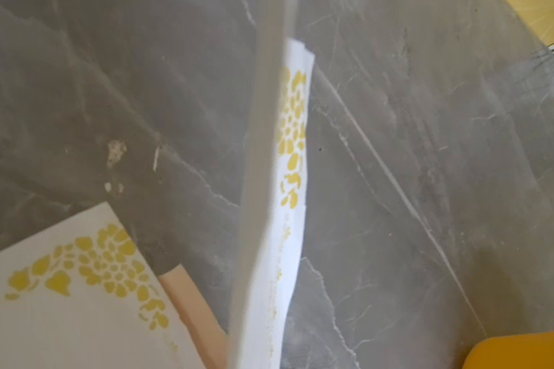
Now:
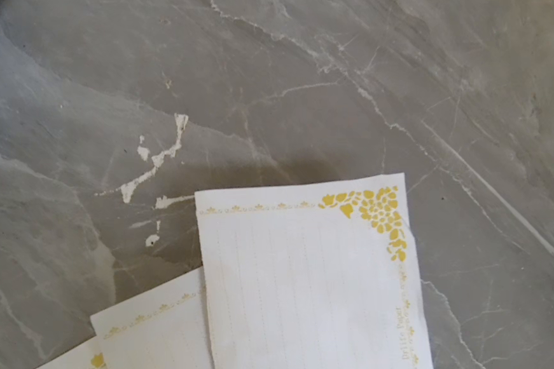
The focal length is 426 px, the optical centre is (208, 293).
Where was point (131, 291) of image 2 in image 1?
out of view
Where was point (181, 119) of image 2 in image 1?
out of view
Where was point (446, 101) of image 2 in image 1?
[325, 20]
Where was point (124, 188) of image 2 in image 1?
out of view
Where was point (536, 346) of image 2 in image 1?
[397, 321]
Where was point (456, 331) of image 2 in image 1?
[330, 316]
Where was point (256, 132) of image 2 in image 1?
[73, 21]
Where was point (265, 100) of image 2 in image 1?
out of view
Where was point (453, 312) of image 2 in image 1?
[327, 294]
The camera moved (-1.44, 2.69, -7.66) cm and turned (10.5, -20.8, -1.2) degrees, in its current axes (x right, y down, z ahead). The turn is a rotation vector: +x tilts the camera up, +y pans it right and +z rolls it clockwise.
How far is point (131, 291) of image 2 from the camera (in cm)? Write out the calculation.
Same point in image 1: out of view, so can't triangulate
Depth ≈ 20.3 cm
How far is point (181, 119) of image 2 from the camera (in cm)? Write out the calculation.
Same point in image 1: out of view, so can't triangulate
Depth ≈ 23.2 cm
